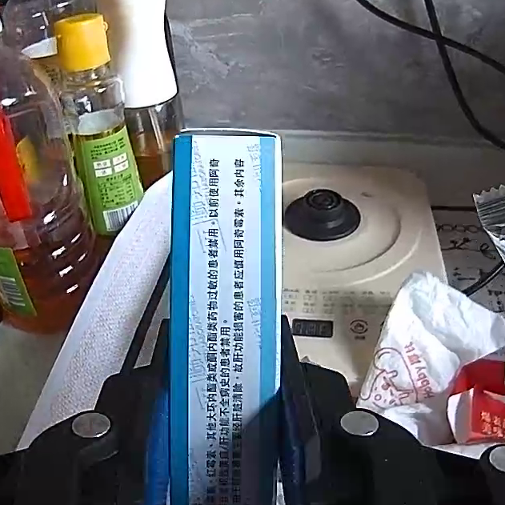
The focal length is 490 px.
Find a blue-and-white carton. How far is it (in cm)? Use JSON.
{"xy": [226, 337], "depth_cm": 9.2}
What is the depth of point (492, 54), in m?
0.350
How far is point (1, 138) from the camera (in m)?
0.245
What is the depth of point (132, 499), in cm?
6.7
